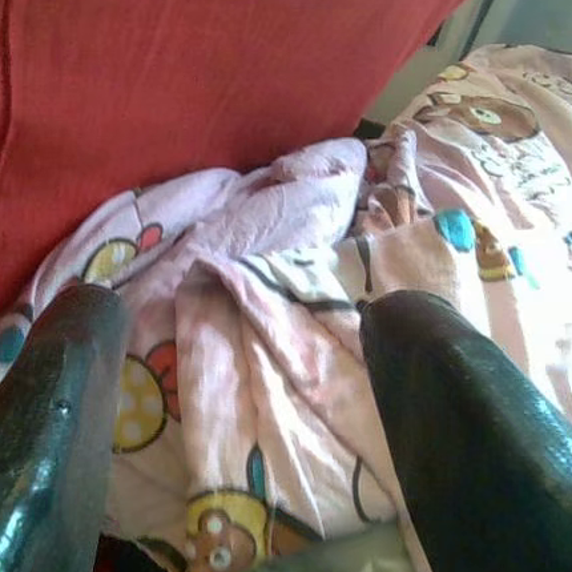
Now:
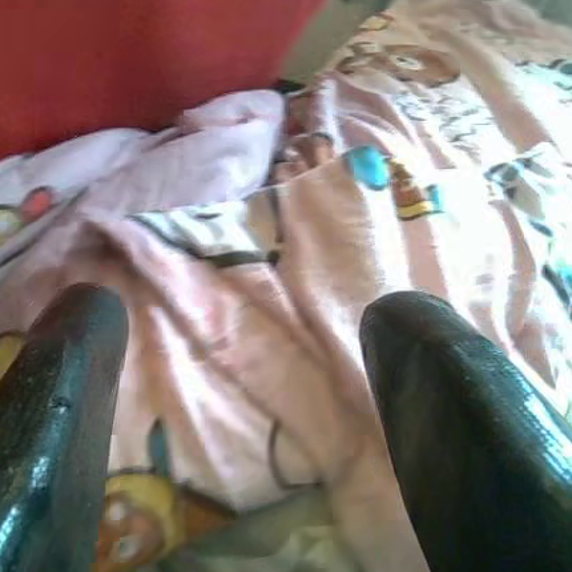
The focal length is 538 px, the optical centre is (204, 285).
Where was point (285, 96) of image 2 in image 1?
[366, 143]
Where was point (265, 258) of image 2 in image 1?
[354, 307]
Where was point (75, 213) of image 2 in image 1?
[184, 250]
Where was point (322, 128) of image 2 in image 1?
[404, 180]
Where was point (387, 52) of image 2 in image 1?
[466, 103]
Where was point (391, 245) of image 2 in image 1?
[475, 305]
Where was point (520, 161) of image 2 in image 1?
out of view
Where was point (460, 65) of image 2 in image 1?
[540, 121]
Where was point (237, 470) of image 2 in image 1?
[323, 499]
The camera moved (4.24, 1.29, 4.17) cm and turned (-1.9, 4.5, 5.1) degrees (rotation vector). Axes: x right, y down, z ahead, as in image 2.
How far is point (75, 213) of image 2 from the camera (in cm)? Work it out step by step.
Match in image 1: (184, 250)
Lens distortion: small
Corrected for the turn = (184, 250) rotated by (1.9, -4.5, -5.1) degrees = (138, 236)
Shift in x = 138 - 75 = 63 px
Pixels from centre = 138 - 204 = -66 px
Depth = (focal length · move right - pixels from centre · move ahead) / shift = (538 · 4.24 - (-66) · 4.17) / 63 = (2281.12 - (-275.22)) / 63 = 2556.34 / 63 = 40.6 cm
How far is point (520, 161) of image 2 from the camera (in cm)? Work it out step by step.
Match in image 1: out of view, so can't triangulate
Depth ≈ 53.5 cm
